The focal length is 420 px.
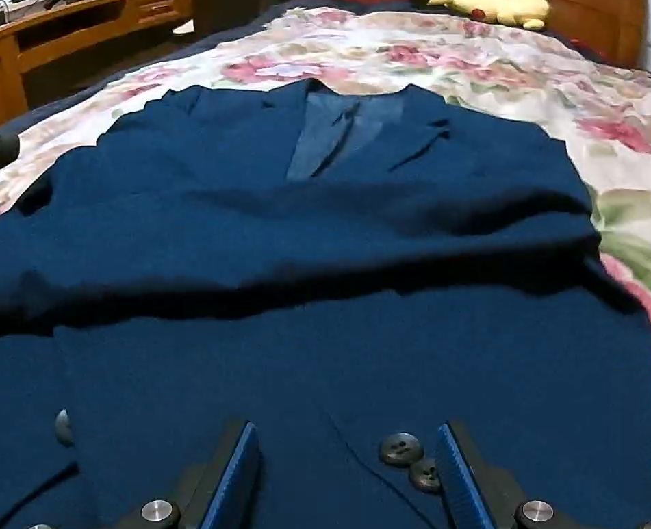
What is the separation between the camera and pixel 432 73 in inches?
17.57

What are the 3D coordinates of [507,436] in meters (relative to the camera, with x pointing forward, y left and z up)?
(0.116, -0.057, -0.052)

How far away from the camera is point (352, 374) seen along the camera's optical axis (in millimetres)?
138

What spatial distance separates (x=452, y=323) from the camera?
0.156 m

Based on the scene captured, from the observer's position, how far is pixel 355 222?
0.608 ft

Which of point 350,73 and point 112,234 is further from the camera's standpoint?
point 350,73

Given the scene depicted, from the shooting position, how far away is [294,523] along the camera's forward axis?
9.5 centimetres

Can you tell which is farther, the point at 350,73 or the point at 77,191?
the point at 350,73

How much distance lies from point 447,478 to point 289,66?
0.514 metres

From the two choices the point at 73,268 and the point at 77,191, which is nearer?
the point at 73,268

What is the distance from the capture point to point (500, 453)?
11.1 centimetres

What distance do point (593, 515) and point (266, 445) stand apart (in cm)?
9.9

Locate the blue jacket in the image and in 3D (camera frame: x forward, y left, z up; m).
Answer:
(282, 267), at (0.163, 0.017, -0.001)

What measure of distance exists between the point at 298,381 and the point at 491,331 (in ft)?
0.248

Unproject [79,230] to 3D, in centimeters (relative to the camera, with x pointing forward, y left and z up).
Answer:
(18.6, 12.2, 2.1)

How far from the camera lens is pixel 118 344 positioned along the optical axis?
0.150 metres

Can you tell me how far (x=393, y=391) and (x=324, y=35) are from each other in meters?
0.896

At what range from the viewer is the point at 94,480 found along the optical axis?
10.3 centimetres
